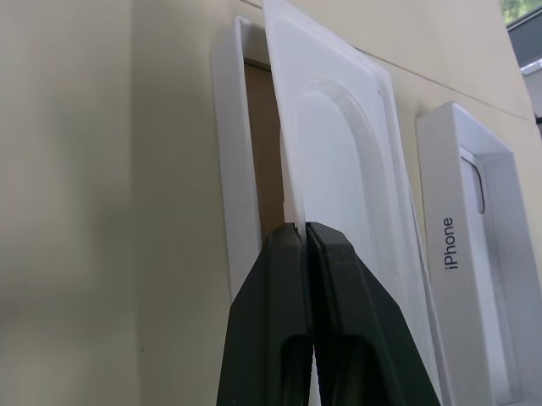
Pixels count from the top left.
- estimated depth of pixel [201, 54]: 135 millimeters
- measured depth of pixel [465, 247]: 198 millimeters
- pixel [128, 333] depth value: 97 millimeters
